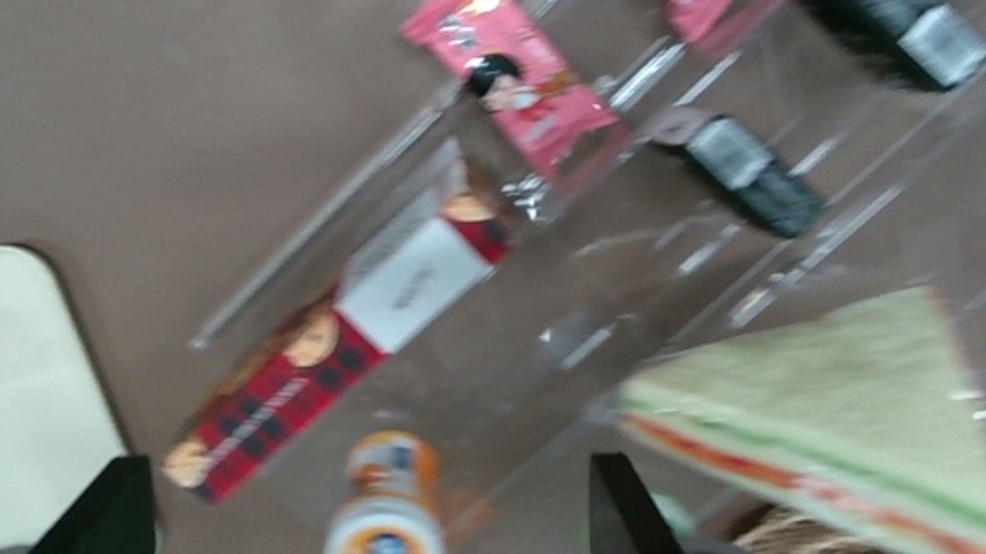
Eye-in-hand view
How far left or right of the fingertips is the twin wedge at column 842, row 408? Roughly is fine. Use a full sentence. Compared with the fingertips, the twin wedge at column 842, row 408 sits off to the side by 18cm to the right.
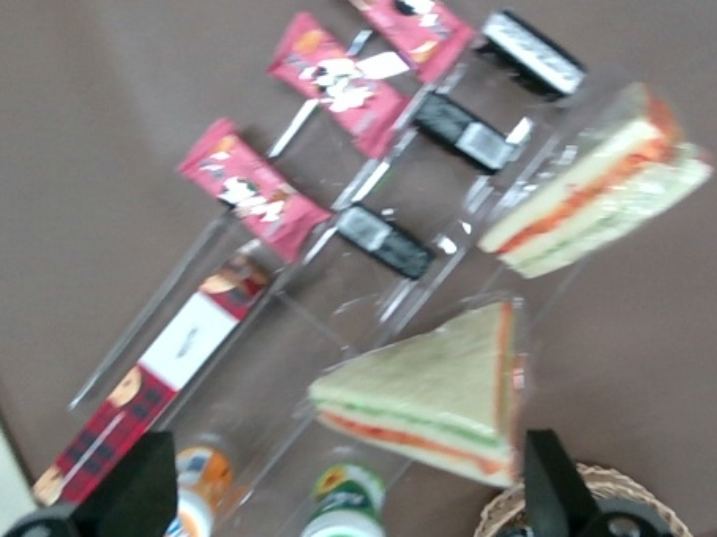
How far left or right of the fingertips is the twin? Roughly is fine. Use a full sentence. Compared with the fingertips, the twin sits off to the side by 12cm to the right.
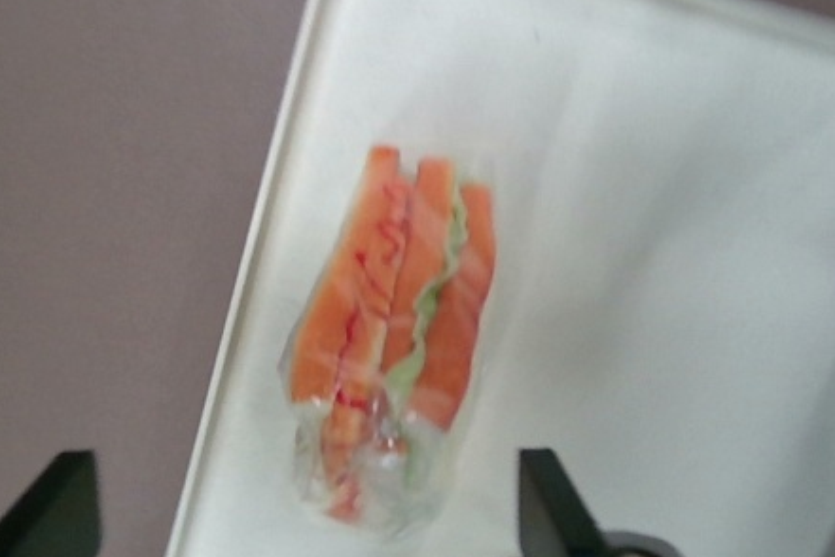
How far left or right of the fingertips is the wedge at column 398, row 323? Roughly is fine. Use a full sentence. Compared with the fingertips, the wedge at column 398, row 323 sits off to the side by 2cm to the right.
